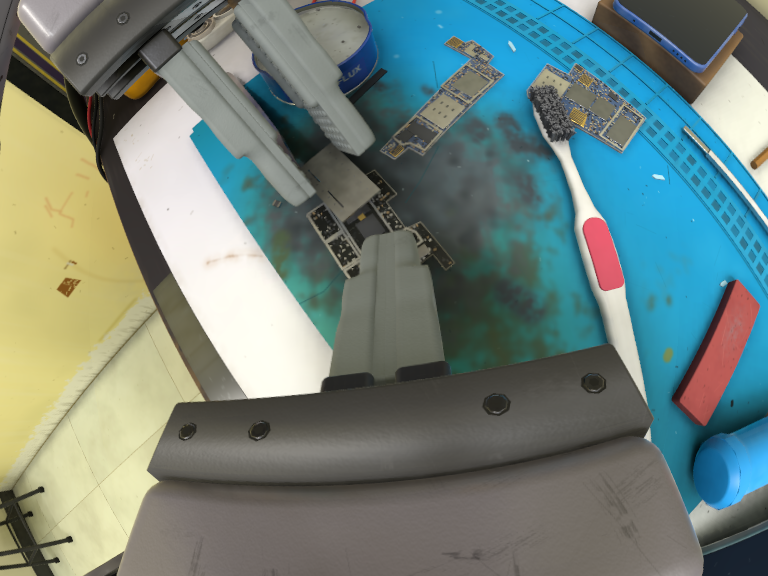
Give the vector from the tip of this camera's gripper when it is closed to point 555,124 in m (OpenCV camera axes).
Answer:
(0.075, -0.065, -0.003)

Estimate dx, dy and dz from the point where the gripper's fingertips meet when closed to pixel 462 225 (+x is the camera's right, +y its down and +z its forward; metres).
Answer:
(0.031, -0.018, 0.011)

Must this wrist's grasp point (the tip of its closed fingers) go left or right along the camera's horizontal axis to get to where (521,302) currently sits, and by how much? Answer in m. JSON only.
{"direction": "right", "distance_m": 0.055}

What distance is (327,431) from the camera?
6.2cm

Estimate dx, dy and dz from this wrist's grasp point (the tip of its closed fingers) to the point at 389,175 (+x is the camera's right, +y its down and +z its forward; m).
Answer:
(-0.002, -0.043, 0.021)

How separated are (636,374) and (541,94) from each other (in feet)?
0.45

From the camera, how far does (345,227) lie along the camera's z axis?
0.563 ft

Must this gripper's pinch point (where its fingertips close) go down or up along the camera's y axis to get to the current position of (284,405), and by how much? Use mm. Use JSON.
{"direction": "down", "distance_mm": 33}

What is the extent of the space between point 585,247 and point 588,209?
1.8 cm

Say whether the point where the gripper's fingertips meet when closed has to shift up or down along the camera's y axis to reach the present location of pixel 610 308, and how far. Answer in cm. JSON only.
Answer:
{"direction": "down", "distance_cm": 1.9}

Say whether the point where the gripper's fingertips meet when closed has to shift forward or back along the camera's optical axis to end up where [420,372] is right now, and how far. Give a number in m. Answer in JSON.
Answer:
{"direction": "back", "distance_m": 0.073}

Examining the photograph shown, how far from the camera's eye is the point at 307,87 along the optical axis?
0.389 ft

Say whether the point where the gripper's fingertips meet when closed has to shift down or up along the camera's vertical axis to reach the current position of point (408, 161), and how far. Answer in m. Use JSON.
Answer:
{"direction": "up", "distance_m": 0.051}

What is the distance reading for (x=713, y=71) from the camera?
139 mm

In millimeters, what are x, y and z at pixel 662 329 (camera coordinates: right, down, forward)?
(129, 19, 140)

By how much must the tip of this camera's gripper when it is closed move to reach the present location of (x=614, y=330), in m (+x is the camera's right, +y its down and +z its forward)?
(0.093, 0.028, -0.015)

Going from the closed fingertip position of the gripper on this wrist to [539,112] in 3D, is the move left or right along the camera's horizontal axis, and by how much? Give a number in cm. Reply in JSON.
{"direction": "right", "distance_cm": 7.3}

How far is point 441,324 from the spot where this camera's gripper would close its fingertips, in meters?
0.03

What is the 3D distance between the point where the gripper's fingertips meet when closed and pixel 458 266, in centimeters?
2.9
